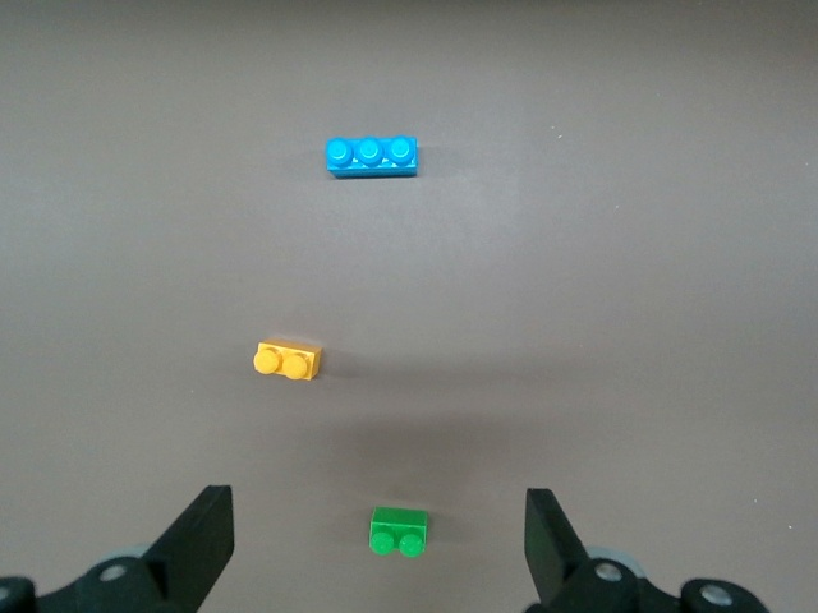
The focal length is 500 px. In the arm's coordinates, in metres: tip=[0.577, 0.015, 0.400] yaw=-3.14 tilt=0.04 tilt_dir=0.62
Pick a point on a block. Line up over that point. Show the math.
Block: pixel (288, 360)
Spot straight below the gripper: (417, 326)
Gap right in the image ≈ -0.136 m
Gap up in the image ≈ -0.028 m
Image right, in the arm's axes = (cos(yaw), sin(yaw)) = (cos(-3.14), sin(-3.14)) = (-1.000, -0.002)
Image up, in the arm's axes = (-sin(yaw), cos(yaw)) = (0.002, -1.000)
Move = gap right · image right + gap up · image up = -0.136 · (-1.000, -0.002) + (-0.028) · (0.002, -1.000) = (0.136, 0.028) m
Target = tip + move = (0.577, 0.015) + (0.136, 0.028) = (0.713, 0.043) m
Length of the move = √(0.136² + 0.028²) = 0.139 m
Lined up already (within 0.02 m)? 0.139 ≥ 0.02, so no
